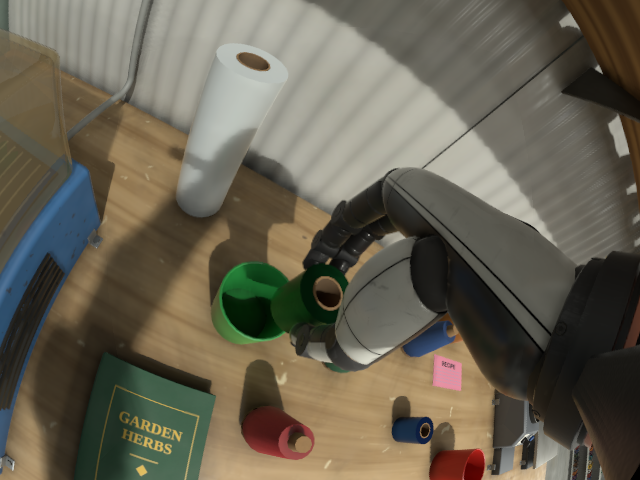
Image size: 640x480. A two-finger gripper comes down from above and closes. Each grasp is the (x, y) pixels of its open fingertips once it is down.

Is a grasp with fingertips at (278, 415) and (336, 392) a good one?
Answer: No

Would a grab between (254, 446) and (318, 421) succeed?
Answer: Yes

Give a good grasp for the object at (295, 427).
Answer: [[283, 409], [291, 466]]

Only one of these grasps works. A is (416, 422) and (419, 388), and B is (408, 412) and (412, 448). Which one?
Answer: B

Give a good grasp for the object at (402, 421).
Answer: [[409, 448], [414, 411]]

